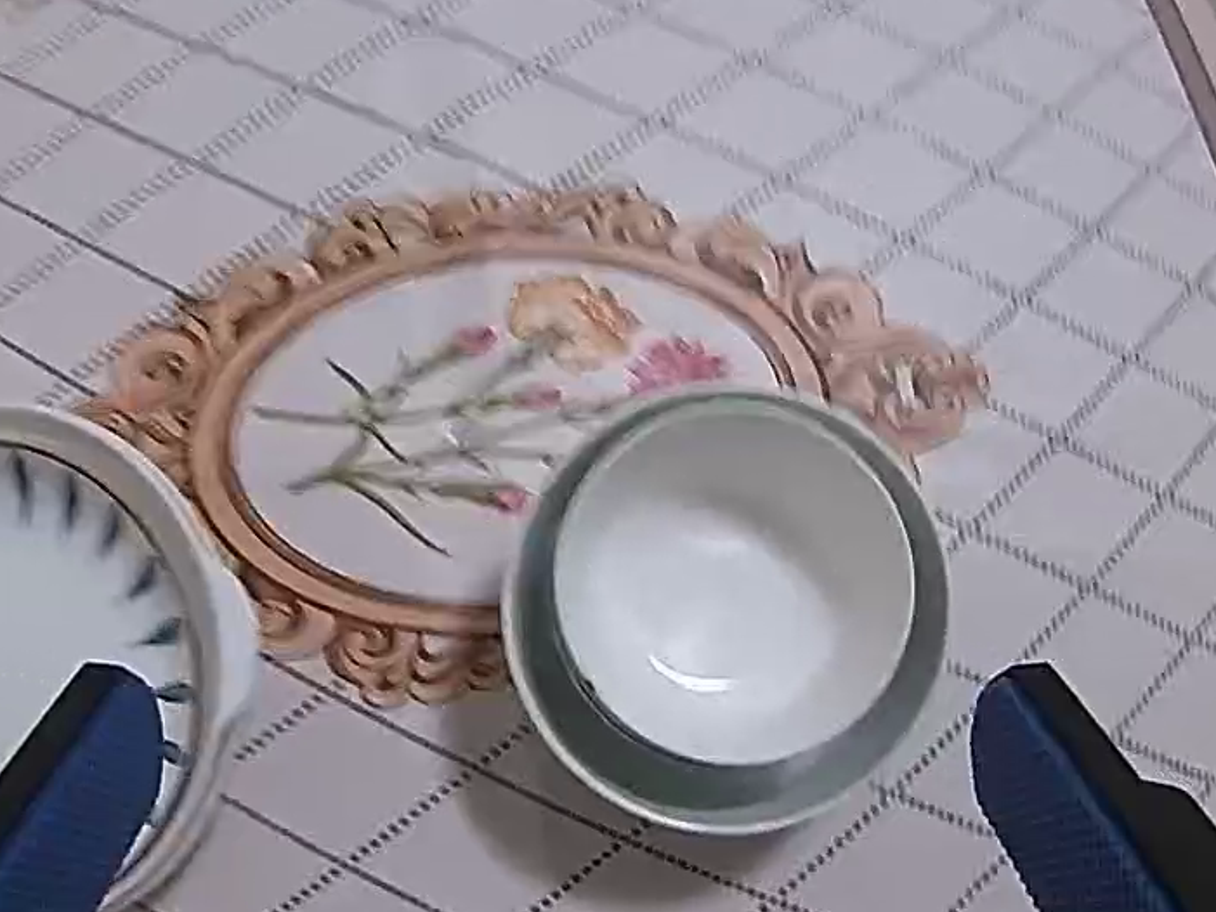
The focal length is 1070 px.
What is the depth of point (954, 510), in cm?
42.8
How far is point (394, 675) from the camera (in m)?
0.39
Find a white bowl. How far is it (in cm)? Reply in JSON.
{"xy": [731, 553], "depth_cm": 37.3}
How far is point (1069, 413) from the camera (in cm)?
44.6
